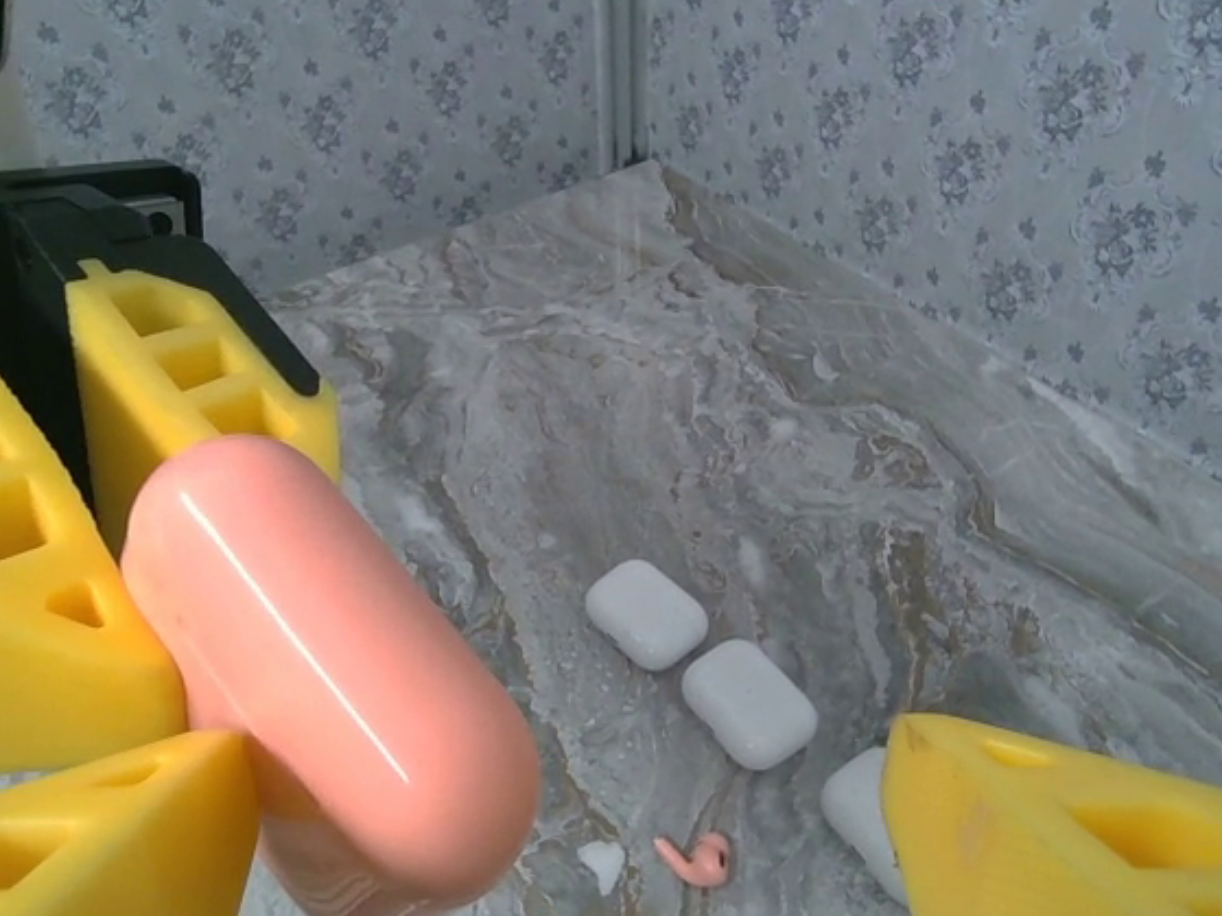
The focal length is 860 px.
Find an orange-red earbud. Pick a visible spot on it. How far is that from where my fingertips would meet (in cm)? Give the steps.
Where the fingertips would meet: at (570, 762), depth ≈ 9.4 cm
Orange-red earbud: at (696, 858), depth ≈ 34.5 cm
Ahead = object depth - fingertip depth = 34.5 - 9.4 = 25.1 cm
Right of the fingertips ≈ 5.4 cm
Down from the fingertips ≈ 13.5 cm
Distance = sqrt(ahead^2 + right^2 + down^2) = sqrt(25.1^2 + 5.4^2 + 13.5^2) = 29.0 cm
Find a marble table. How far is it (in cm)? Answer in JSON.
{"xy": [514, 418], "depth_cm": 56.5}
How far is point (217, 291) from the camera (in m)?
0.135
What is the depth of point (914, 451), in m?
0.519
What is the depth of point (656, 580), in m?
0.437
